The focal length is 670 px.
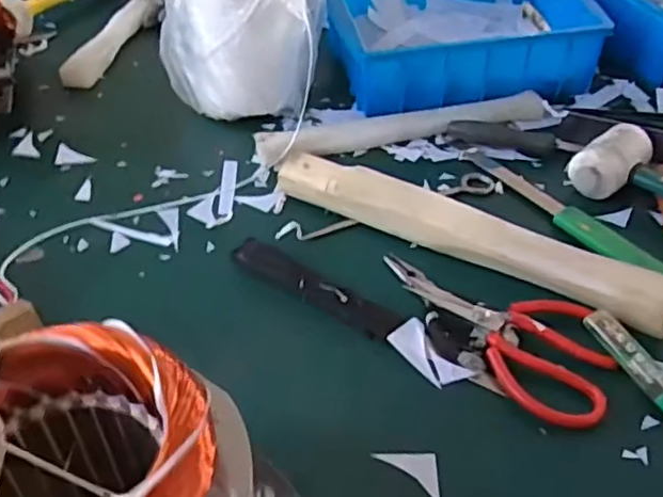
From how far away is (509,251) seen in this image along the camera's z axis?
1.658 feet

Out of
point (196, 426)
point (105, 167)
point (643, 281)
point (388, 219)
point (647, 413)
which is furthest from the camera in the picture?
point (105, 167)

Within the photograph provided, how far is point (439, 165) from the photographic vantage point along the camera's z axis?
2.082ft

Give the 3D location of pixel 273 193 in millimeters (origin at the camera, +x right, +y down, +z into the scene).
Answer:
(-52, -50, 608)

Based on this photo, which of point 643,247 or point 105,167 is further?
point 105,167

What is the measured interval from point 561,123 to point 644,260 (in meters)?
0.192

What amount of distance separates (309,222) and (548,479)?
0.283 m

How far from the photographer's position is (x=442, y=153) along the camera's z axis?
0.647m

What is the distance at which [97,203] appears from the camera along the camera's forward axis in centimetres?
60.8

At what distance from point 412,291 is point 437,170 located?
0.170 m

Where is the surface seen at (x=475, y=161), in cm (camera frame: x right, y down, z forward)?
(13.6, -8.2, 62.9)

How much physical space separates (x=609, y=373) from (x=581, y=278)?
7.2 cm

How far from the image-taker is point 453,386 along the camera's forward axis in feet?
1.475

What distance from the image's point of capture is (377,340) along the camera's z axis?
474mm

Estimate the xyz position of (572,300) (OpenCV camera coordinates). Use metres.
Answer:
(0.176, 0.038, 0.480)

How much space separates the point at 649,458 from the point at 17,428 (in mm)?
355

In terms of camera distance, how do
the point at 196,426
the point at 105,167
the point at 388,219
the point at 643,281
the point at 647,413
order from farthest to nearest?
the point at 105,167, the point at 388,219, the point at 643,281, the point at 647,413, the point at 196,426

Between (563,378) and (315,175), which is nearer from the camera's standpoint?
(563,378)

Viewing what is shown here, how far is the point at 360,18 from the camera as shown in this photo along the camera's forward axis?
2.464ft

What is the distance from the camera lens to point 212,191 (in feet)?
2.014

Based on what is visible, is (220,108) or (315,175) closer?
(315,175)

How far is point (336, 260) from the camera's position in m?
0.532

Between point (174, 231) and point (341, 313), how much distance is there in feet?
0.562
